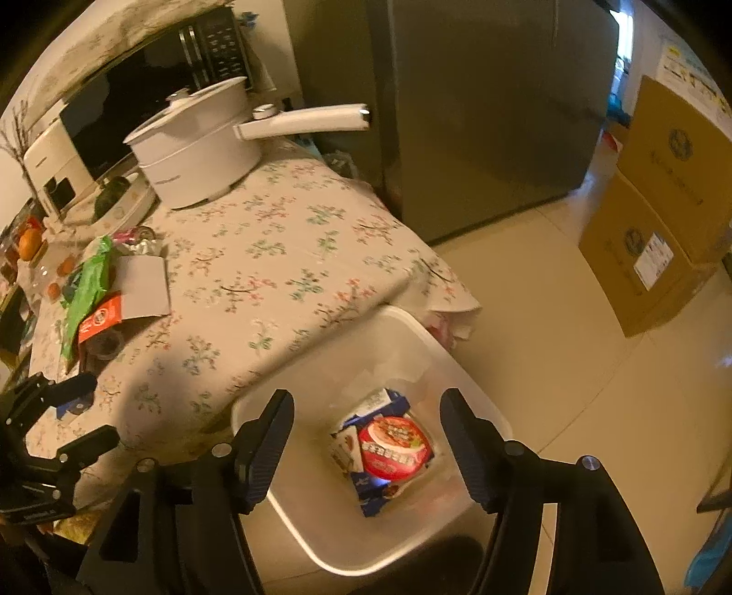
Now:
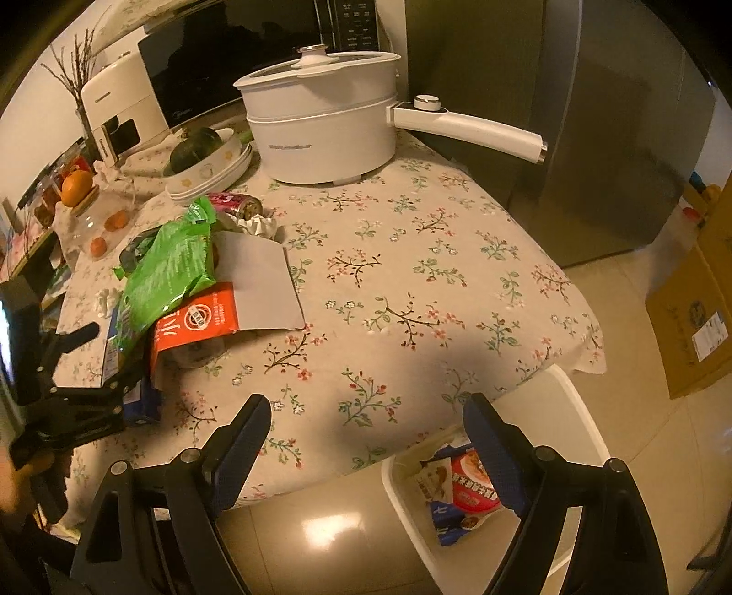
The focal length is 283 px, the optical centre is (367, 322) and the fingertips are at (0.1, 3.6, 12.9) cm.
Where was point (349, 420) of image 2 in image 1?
[187, 372]
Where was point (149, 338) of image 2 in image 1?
[76, 339]
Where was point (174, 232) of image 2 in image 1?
[88, 264]
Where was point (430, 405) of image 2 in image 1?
[240, 352]
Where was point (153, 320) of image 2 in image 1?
[77, 326]
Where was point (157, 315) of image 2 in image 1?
[79, 322]
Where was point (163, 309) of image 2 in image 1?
[82, 317]
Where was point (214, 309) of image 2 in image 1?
[109, 310]
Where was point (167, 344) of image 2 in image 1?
[83, 338]
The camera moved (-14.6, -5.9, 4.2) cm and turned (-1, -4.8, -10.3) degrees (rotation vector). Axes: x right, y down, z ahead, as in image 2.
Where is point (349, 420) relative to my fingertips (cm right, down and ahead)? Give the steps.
Same point in image 1: (187, 372)
Lens distortion: too large to triangulate
Depth by eye ≈ 20.3 cm
Right of the camera ≈ -1.3 cm
Down from the camera ≈ 7.4 cm
From the fingertips = (right, down, depth) - fingertips = (-1.3, 7.4, 20.3) - (0.1, 3.6, 12.9) = (-1.4, 3.8, 7.4) cm
If I closed now, would that point be between the fingertips? no
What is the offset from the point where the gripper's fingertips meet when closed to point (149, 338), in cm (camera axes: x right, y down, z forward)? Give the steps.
Same point in image 1: (76, 339)
Lens distortion: too large to triangulate
Depth by eye ≈ 19.5 cm
Right of the camera ≈ -19.3 cm
Down from the camera ≈ 1.4 cm
From the fingertips = (right, down, depth) - fingertips = (-19.3, 1.4, 19.5) - (0.1, 3.6, 12.9) = (-19.4, -2.2, 6.6) cm
If I closed now, would that point be between the fingertips? no
